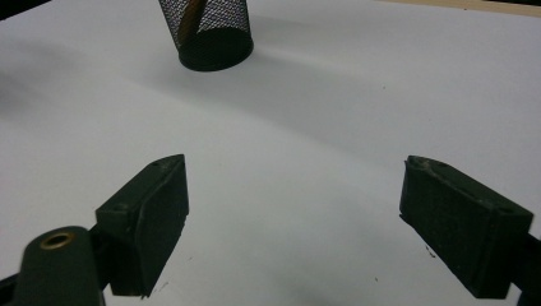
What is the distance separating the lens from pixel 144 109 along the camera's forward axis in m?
0.253

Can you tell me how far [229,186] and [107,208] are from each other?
0.410ft

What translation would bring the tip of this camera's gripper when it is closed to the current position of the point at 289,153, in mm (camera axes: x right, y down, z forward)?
(5, -6, 89)

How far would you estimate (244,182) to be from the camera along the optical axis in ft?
0.619

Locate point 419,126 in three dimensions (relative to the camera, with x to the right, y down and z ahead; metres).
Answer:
(0.110, -0.019, 0.204)

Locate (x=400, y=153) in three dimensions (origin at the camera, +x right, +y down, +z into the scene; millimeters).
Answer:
(89, 1, 190)

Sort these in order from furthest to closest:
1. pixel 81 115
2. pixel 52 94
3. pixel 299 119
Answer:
pixel 52 94 → pixel 81 115 → pixel 299 119

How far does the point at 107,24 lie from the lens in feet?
1.265

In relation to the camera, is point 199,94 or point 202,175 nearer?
point 202,175

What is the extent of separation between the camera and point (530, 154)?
178mm

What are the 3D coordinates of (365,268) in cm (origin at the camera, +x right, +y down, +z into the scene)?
(5.0, 6.1, 14.5)

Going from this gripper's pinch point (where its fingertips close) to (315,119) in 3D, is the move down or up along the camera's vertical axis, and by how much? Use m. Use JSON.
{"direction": "up", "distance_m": 0.033}

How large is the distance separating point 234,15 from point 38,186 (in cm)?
21.4

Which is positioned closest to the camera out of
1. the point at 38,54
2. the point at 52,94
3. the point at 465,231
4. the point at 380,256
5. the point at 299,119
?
the point at 465,231

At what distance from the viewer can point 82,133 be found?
240 millimetres

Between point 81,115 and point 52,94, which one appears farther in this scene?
point 52,94

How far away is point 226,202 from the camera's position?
180 millimetres

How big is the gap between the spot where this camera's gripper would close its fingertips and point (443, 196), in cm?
5.3

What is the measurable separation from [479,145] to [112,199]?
8.55 inches

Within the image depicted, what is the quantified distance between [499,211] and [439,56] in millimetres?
245

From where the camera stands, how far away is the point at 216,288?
0.146 meters

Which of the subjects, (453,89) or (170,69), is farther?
(170,69)

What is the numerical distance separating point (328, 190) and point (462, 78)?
163 millimetres

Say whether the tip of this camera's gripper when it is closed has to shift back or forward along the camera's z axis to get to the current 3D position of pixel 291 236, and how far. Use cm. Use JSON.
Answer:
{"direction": "forward", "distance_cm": 4.8}

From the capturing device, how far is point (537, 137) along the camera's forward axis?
7.34 inches

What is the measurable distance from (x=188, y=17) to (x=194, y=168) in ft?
0.455

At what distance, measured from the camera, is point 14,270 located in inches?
6.50
